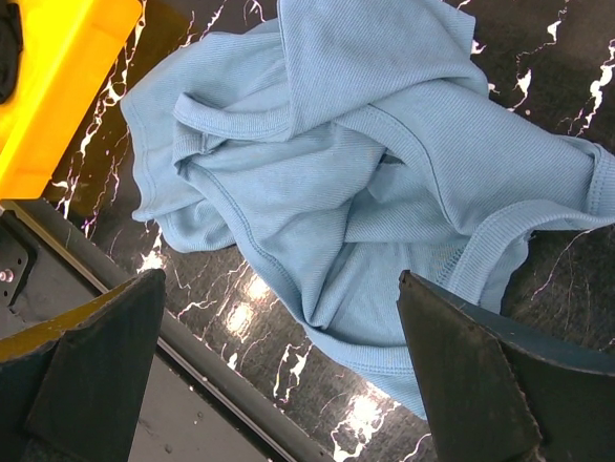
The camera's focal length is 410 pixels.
The gap between the jaw tips and the glossy yellow bin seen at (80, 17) is about 29cm.
The gripper's remaining advance to be level with the cloth seen at (334, 141) is 12cm.
